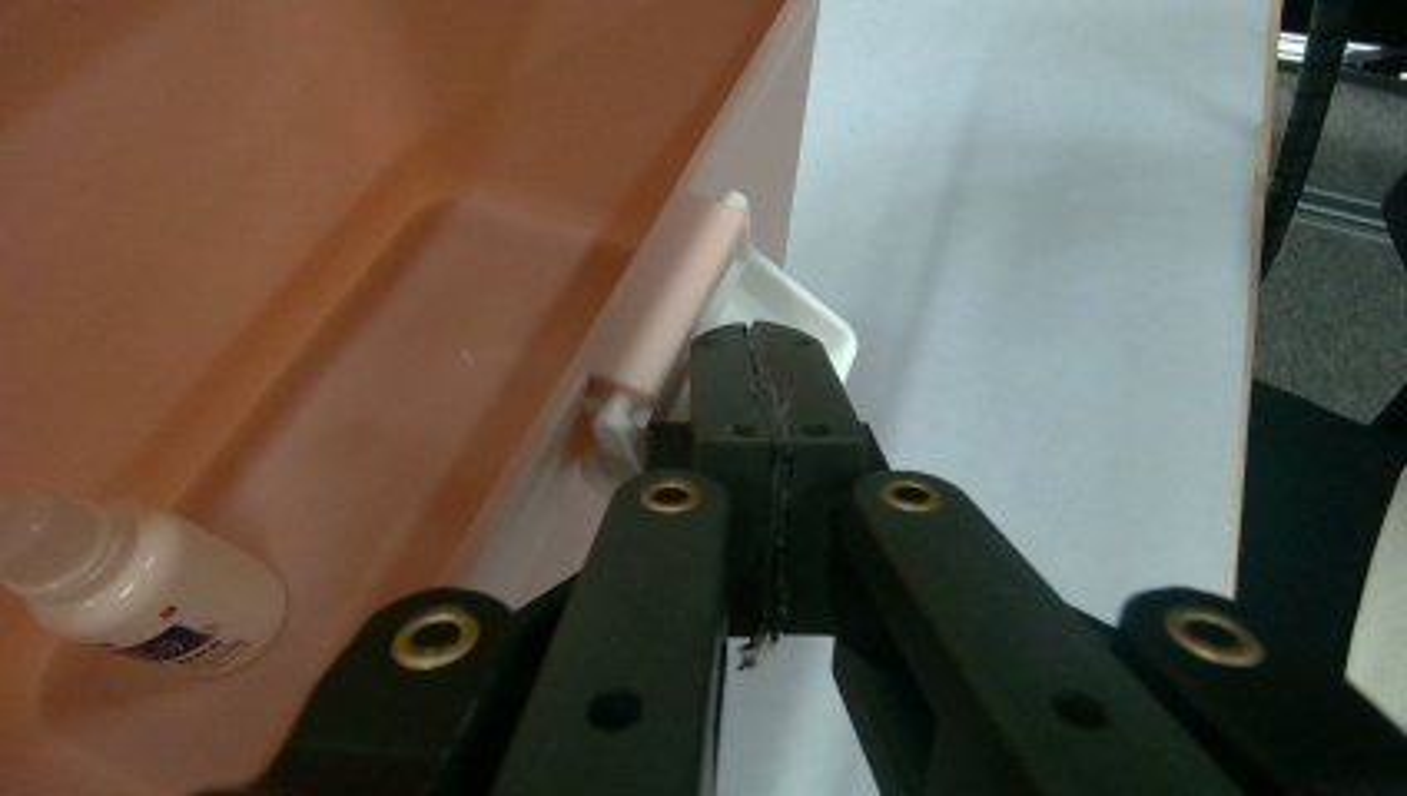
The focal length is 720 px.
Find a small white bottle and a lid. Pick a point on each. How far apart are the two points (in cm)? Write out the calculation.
Small white bottle: at (134, 585), depth ≈ 15.1 cm
Lid: at (54, 532), depth ≈ 13.9 cm
Gap in the image plane ≈ 1.5 cm
Depth gap = 15.1 − 13.9 = 1.2 cm
Total distance = √(gap in the image plane² + depth gap²) = √(1.5² + 1.2²) = 1.9 cm
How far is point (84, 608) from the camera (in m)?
0.147
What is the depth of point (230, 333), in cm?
22.1
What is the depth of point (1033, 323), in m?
0.243
